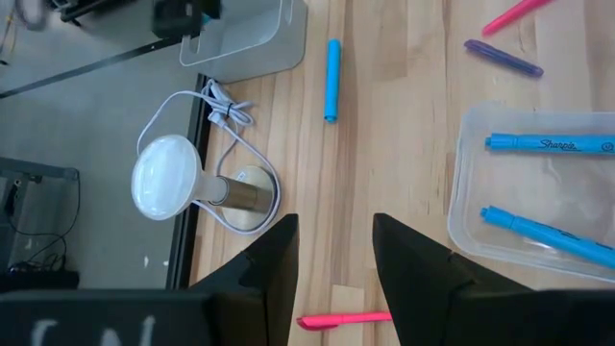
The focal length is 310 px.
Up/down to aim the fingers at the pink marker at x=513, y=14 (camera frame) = up
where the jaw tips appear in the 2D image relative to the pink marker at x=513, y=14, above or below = below
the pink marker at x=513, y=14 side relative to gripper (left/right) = right
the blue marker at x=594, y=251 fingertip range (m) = 0.289
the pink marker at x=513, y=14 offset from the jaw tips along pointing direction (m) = 0.296
